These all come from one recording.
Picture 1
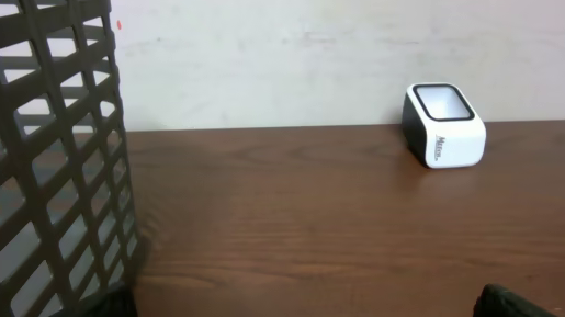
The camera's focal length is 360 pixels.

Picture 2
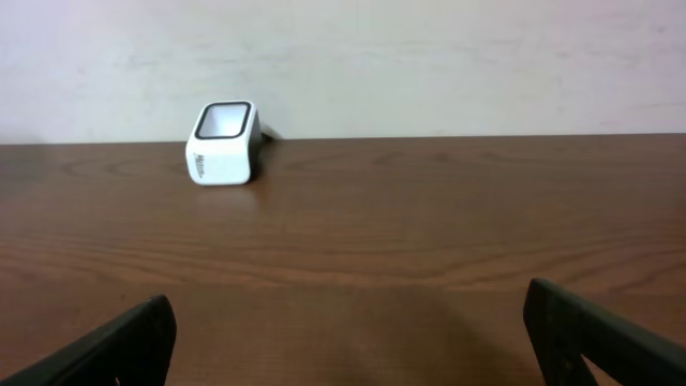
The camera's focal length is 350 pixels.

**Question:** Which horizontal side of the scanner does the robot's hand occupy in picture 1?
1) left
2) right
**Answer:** 1)

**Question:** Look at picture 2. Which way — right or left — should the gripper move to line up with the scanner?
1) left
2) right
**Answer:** 1)

